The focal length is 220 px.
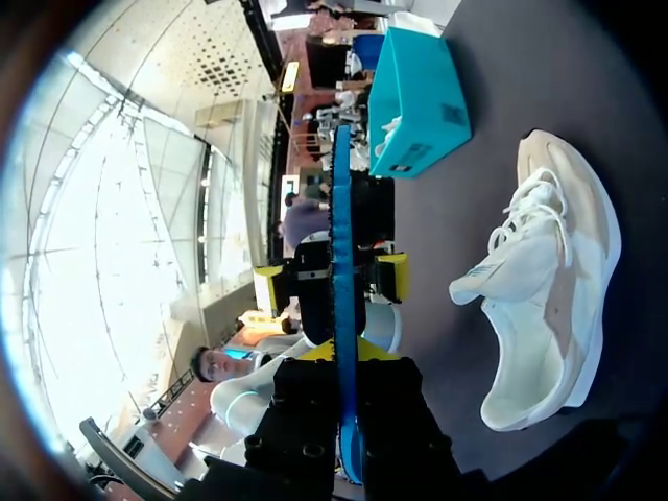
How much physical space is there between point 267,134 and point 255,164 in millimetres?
1535

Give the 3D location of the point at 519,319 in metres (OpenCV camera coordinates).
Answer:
(0.164, 0.060, 0.157)

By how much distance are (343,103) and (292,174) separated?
3.647 m

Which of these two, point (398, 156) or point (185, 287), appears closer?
point (398, 156)

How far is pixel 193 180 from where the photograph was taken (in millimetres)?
4838

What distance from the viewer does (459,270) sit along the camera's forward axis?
40.0cm

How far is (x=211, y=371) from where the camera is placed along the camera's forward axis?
772 mm

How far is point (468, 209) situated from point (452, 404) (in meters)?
0.408

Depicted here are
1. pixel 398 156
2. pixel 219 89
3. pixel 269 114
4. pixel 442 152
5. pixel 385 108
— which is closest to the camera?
pixel 442 152

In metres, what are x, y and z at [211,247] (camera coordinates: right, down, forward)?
(-4.026, -0.266, 5.572)

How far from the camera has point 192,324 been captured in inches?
175.24

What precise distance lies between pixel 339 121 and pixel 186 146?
4.326m

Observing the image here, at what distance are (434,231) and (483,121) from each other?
30.2 cm

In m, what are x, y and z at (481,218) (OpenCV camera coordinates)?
(0.228, -0.065, 0.322)

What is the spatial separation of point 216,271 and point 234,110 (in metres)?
4.932

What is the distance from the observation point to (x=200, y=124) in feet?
14.874

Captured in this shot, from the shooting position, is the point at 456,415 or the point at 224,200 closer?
the point at 456,415

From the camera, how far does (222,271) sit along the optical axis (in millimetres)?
5966

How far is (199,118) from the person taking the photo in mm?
4437

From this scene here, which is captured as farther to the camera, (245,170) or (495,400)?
(245,170)

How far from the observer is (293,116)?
5865 mm

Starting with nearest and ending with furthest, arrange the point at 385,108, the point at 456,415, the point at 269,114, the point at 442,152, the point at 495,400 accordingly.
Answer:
the point at 495,400 → the point at 456,415 → the point at 442,152 → the point at 385,108 → the point at 269,114

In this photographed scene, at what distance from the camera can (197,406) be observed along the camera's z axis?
2.091 metres
